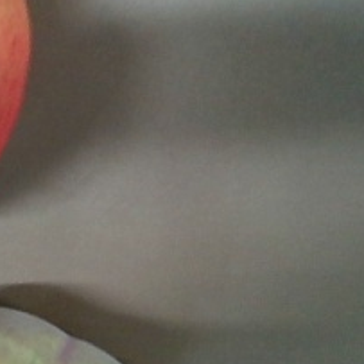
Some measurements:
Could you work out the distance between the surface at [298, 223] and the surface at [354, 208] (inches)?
Around 0.5 inches
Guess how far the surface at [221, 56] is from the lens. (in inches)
Around 6.0 inches
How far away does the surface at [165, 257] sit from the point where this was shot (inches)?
Around 6.6 inches
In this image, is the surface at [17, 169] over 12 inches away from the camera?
No
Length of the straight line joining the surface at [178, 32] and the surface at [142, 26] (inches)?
Around 0.3 inches
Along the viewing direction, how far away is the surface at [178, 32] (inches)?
Around 6.0 inches
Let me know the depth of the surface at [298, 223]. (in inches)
Around 6.5 inches
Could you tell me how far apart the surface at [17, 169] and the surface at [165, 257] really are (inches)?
Around 1.6 inches
